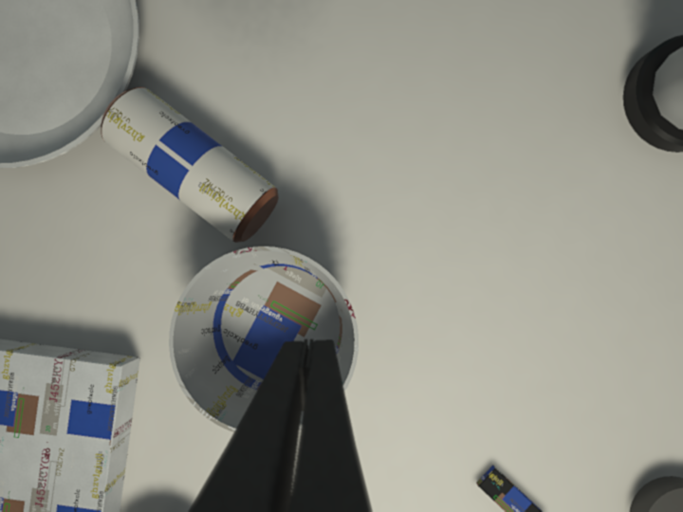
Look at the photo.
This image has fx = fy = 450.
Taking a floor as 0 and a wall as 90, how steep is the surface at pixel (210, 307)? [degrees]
81 deg
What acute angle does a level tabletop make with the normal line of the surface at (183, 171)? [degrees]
78 deg
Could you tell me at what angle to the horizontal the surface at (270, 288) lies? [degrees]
0 deg
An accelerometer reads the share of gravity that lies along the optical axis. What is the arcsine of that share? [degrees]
89 deg
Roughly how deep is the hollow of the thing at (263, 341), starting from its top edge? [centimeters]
7 cm
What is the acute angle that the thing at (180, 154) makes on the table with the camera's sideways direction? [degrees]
38 deg
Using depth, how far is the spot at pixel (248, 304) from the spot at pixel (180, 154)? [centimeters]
13 cm
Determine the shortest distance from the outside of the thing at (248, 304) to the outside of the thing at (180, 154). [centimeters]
2 cm
